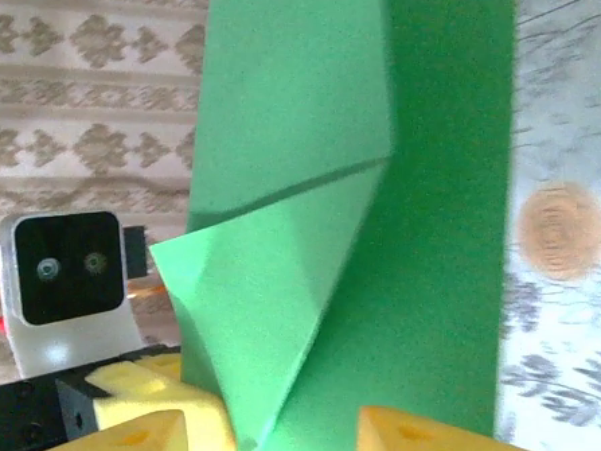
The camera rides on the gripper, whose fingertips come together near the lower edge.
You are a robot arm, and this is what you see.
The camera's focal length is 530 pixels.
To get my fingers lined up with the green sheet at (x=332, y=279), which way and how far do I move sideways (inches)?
right by 0.5 in
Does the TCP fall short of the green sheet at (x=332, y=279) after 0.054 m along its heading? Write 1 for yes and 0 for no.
0
